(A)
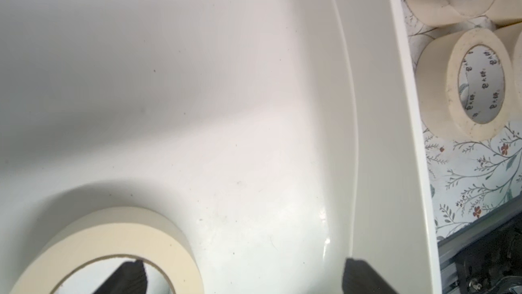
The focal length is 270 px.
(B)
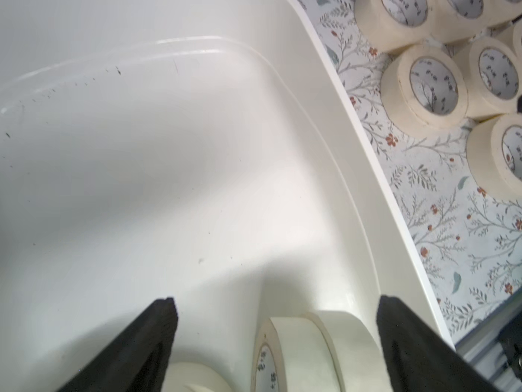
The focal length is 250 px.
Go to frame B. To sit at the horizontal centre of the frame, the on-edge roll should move left.
